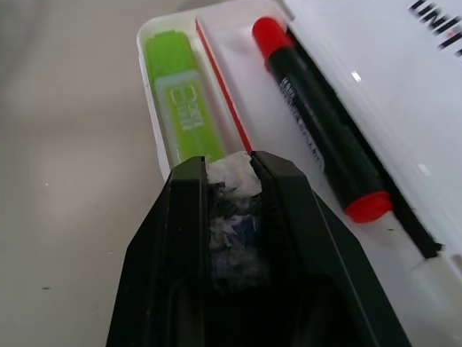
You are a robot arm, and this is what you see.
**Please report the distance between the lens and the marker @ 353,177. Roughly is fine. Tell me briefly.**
Roughly 14 centimetres from the viewpoint.

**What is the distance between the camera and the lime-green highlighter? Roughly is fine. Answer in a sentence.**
The camera is 17 centimetres from the lime-green highlighter.

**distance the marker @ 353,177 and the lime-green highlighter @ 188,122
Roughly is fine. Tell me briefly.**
approx 8 centimetres

